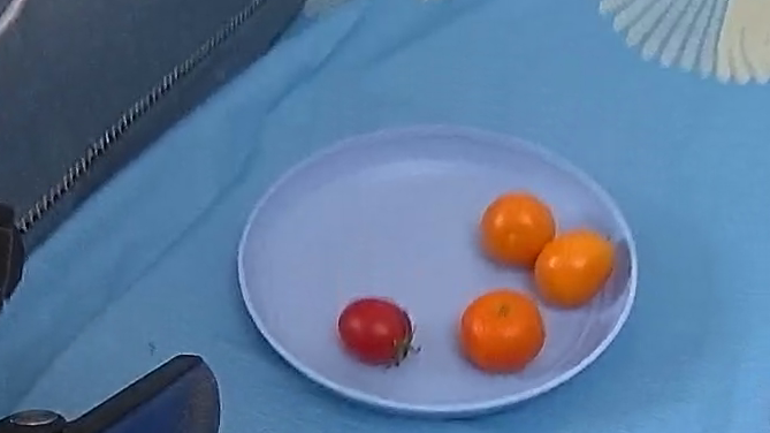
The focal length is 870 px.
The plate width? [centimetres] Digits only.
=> 19.0
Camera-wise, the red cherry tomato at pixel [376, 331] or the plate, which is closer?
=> red cherry tomato
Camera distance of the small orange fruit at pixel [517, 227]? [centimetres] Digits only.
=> 42.6
